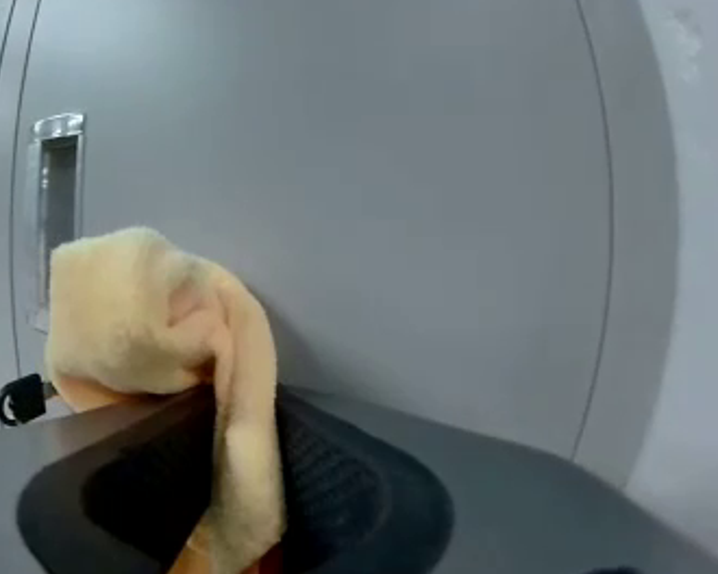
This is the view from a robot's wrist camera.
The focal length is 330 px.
Of the spot at 90,477 and the spot at 266,181, the one sitting further away is the spot at 266,181.
The spot at 212,516 lies at roughly 9.4 cm from the camera.
The photo places the spot at 368,88 at a depth of 9.7 cm.
The camera is separated from the spot at 62,220 by 10.4 cm.
The z-distance from the camera to the spot at 366,164 is 10.2 cm.
Straight-line distance, the spot at 368,88 to the spot at 266,181: 4.6 cm.
The spot at 144,20 appears at a camera distance of 8.9 cm.
The 3D distance between the spot at 62,220 and the spot at 90,477 comes to 12.2 cm.
